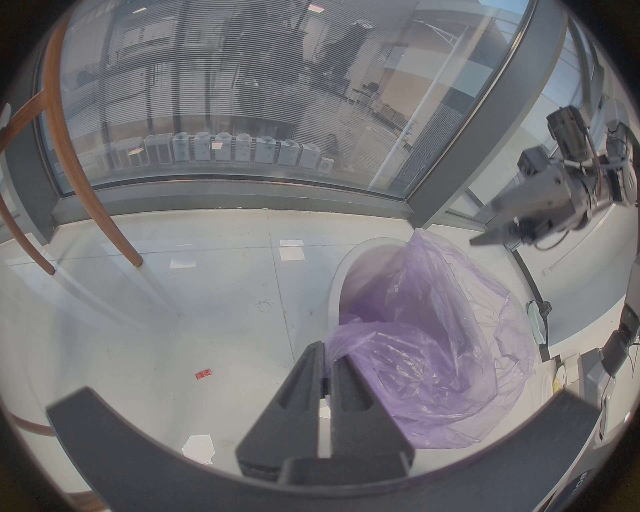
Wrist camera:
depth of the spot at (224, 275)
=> Roughly 33.1 centimeters from the viewpoint.
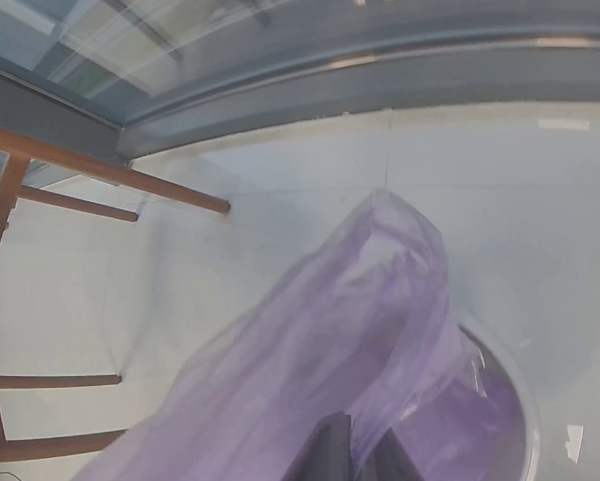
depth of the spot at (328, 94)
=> Roughly 49.6 centimeters from the viewpoint.
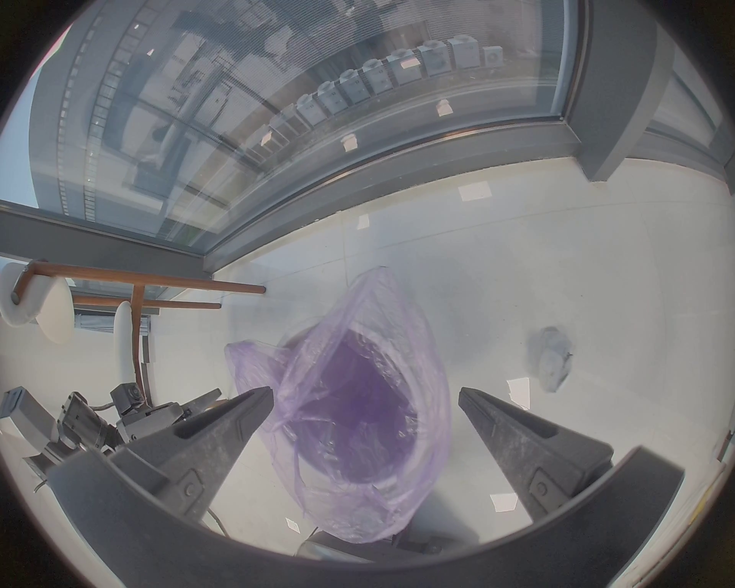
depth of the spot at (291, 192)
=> Roughly 51.3 centimeters from the viewpoint.
